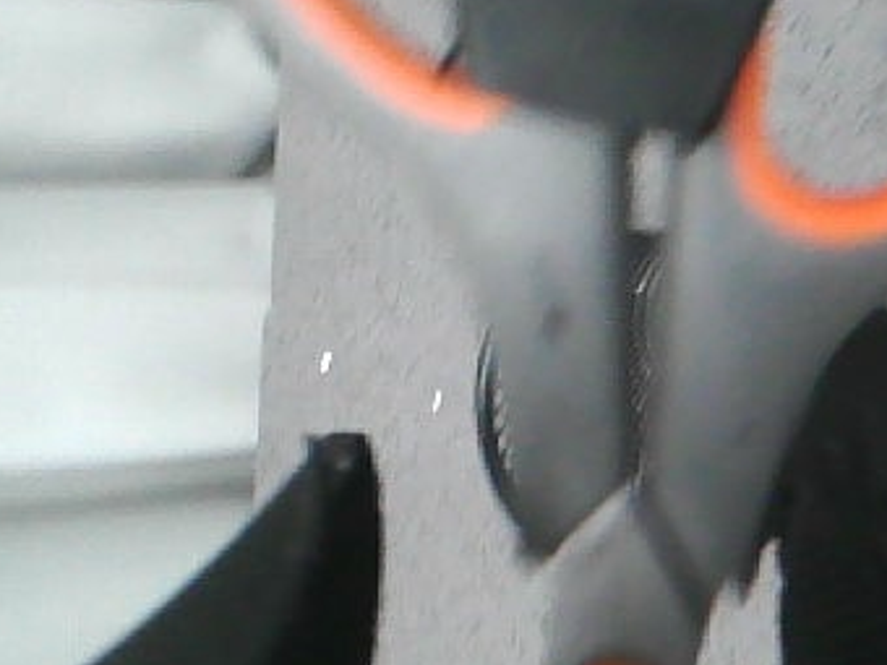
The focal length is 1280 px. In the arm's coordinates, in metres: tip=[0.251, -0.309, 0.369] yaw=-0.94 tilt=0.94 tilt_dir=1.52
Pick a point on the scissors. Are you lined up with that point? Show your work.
Scissors: at (611, 301)
Going straight down, the gripper lands at: (581, 533)
Gap right in the picture ≈ 0.012 m
Gap up in the picture ≈ 0.020 m
Picture right, in the arm's axes = (cos(yaw), sin(yaw)) = (cos(-0.94), sin(-0.94)) = (0.590, -0.808)
Picture up, in the arm's axes = (-sin(yaw), cos(yaw)) = (0.808, 0.590)
Move = gap right * picture right + gap up * picture up = 0.012 * (0.590, -0.808) + 0.020 * (0.808, 0.590) = (0.023, 0.002) m
Goal = tip + move = (0.251, -0.309) + (0.023, 0.002) = (0.274, -0.307) m
Length of the move = sqrt(0.023^2 + 0.002^2) = 0.023 m
Lined up (within 0.02 m)? 0.023 >= 0.02, so no
